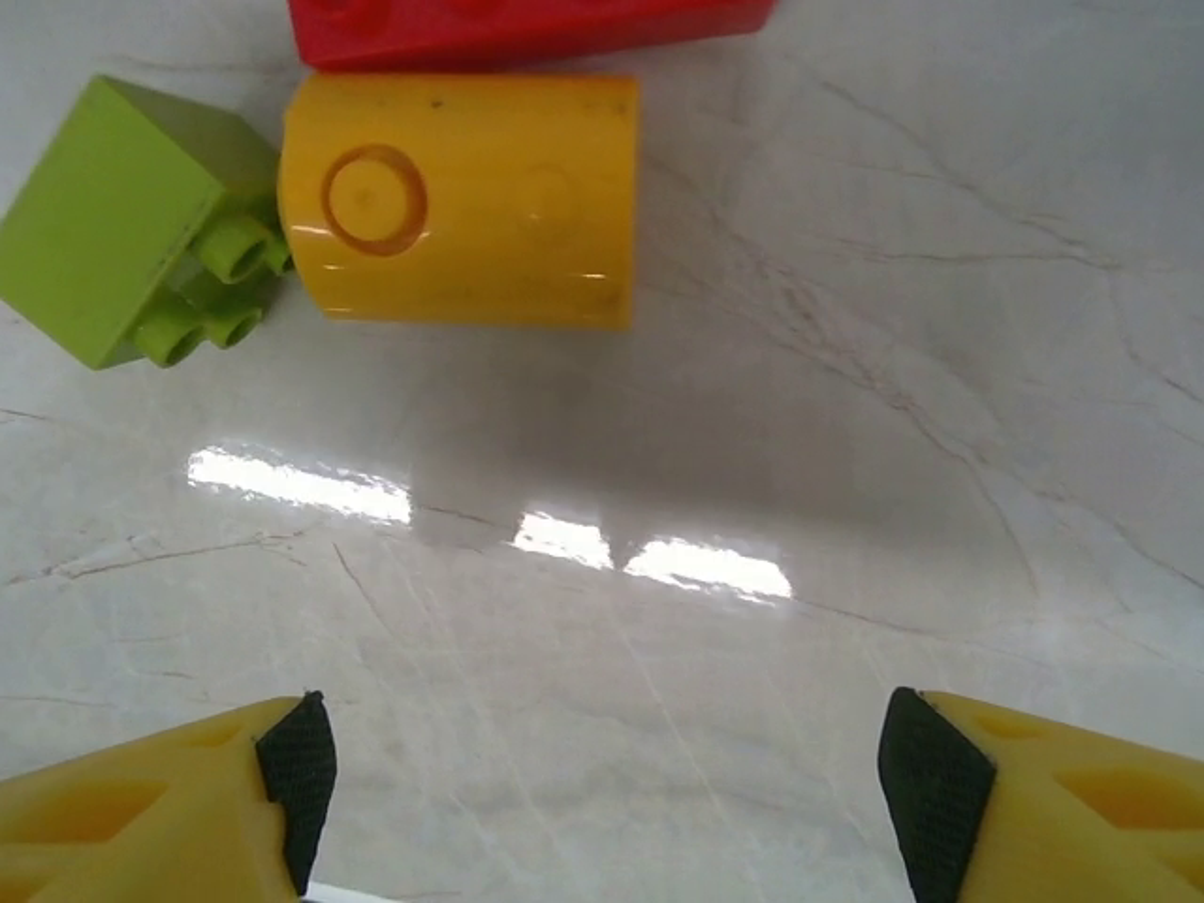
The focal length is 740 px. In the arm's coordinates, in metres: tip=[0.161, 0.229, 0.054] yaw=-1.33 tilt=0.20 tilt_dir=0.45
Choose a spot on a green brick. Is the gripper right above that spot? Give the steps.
Green brick: pixel (143, 249)
Going straight down, the gripper lands at: (613, 582)
Gap right in the image ≈ -0.057 m
Gap up in the image ≈ 0.060 m
Image right, in the arm's axes = (cos(yaw), sin(yaw)) = (cos(-1.33), sin(-1.33)) = (0.238, -0.971)
Image up, in the arm's axes = (-sin(yaw), cos(yaw)) = (0.971, 0.238)
Move = gap right × image right + gap up × image up = -0.057 × (0.238, -0.971) + 0.060 × (0.971, 0.238) = (0.045, 0.070) m
Goal = tip + move = (0.161, 0.229) + (0.045, 0.070) = (0.206, 0.299) m
Distance to move = √(0.045² + 0.070²) = 0.083 m
Lined up (within 0.02 m)? 0.083 ≥ 0.02, so no
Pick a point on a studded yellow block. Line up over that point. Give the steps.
Studded yellow block: pixel (448, 198)
Going straight down, the gripper lands at: (613, 582)
Gap right in the image ≈ -0.019 m
Gap up in the image ≈ 0.065 m
Image right, in the arm's axes = (cos(yaw), sin(yaw)) = (cos(-1.33), sin(-1.33)) = (0.238, -0.971)
Image up, in the arm's axes = (-sin(yaw), cos(yaw)) = (0.971, 0.238)
Move = gap right × image right + gap up × image up = -0.019 × (0.238, -0.971) + 0.065 × (0.971, 0.238) = (0.059, 0.034) m
Goal = tip + move = (0.161, 0.229) + (0.059, 0.034) = (0.220, 0.263) m
Distance to move = √(0.059² + 0.034²) = 0.068 m
Lined up to begin with (within 0.02 m)? 0.068 ≥ 0.02, so no
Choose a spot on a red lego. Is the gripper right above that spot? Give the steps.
Red lego: pixel (341, 32)
Going straight down, the gripper lands at: (613, 582)
Gap right in the image ≈ -0.033 m
Gap up in the image ≈ 0.086 m
Image right, in the arm's axes = (cos(yaw), sin(yaw)) = (cos(-1.33), sin(-1.33)) = (0.238, -0.971)
Image up, in the arm's axes = (-sin(yaw), cos(yaw)) = (0.971, 0.238)
Move = gap right × image right + gap up × image up = -0.033 × (0.238, -0.971) + 0.086 × (0.971, 0.238) = (0.076, 0.053) m
Goal = tip + move = (0.161, 0.229) + (0.076, 0.053) = (0.237, 0.282) m
Distance to move = √(0.076² + 0.053²) = 0.093 m
Lined up (within 0.02 m)? 0.093 ≥ 0.02, so no
